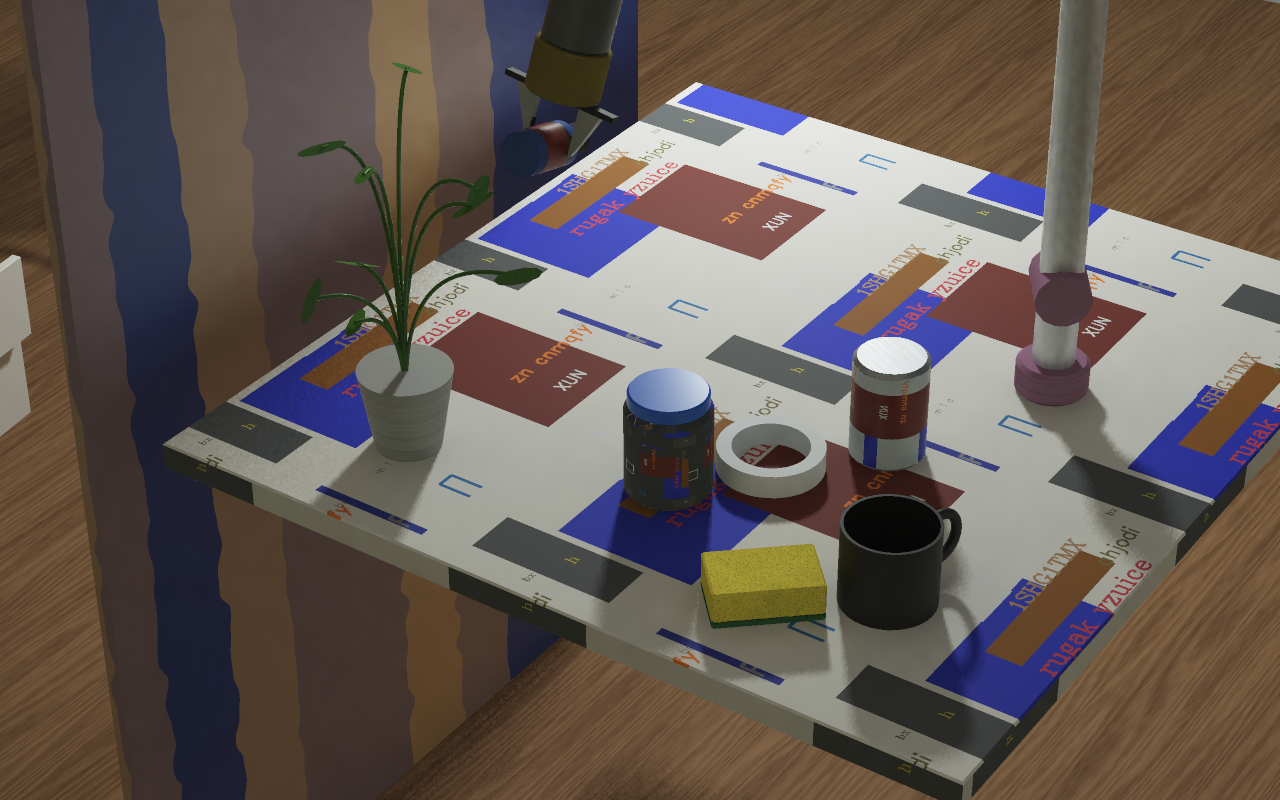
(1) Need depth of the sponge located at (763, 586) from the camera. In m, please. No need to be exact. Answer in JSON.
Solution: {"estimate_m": 2.4}
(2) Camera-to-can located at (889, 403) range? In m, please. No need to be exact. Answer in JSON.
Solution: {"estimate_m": 2.6}
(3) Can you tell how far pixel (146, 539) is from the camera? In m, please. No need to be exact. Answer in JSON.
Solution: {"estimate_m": 2.9}
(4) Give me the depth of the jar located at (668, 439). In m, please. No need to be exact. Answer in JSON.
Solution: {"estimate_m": 2.6}
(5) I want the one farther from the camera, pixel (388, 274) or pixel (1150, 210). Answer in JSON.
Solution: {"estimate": "pixel (1150, 210)"}
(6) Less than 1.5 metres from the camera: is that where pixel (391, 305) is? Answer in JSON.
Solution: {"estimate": false}
